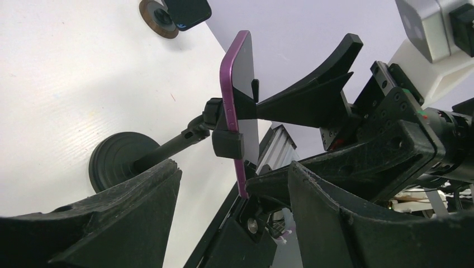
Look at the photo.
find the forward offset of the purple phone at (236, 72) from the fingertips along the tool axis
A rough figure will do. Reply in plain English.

In the pointing direction, the distance still to close between the jaws and the purple phone at (236, 72) is 5 cm.

